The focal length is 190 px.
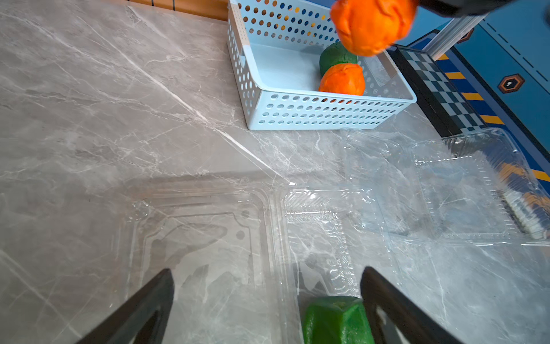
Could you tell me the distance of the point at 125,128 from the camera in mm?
220

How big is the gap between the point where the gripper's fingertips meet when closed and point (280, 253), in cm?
13.2

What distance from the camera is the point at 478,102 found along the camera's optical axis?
23.34 inches

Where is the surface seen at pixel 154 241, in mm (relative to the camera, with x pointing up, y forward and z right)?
(-65, 185, -111)

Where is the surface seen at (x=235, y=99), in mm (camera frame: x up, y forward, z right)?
(100, 297, -53)

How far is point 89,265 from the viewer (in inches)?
6.38

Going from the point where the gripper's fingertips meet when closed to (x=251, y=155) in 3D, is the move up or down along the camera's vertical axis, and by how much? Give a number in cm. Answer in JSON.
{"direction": "up", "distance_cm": 6.8}

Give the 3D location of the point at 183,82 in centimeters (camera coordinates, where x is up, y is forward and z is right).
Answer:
(11.7, 27.6, -12.5)

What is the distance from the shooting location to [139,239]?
181mm

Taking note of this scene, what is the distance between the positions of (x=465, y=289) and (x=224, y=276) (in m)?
0.366

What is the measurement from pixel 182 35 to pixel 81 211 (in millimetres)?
280

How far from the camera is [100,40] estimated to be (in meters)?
0.258

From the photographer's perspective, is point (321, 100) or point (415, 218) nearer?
point (321, 100)

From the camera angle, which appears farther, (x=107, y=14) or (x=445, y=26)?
(x=445, y=26)

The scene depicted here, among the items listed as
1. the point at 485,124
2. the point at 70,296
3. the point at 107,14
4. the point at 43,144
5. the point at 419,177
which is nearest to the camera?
the point at 70,296

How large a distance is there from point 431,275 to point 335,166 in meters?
0.203

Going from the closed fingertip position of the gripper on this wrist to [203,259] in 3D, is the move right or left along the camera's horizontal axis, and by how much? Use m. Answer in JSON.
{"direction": "left", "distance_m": 0.067}

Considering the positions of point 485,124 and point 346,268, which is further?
point 485,124

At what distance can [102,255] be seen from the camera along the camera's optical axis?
0.167 m

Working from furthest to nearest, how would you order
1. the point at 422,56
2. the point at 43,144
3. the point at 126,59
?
the point at 422,56 → the point at 126,59 → the point at 43,144

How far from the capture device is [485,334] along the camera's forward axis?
271 millimetres

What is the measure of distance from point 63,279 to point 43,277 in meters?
0.013

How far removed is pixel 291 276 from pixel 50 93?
323 mm

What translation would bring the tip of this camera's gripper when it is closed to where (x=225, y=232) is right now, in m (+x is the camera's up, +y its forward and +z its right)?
(-0.013, 0.115, -0.049)

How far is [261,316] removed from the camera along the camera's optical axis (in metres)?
0.188

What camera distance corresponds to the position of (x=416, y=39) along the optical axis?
1.971 feet

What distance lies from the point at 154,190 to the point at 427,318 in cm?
22.5
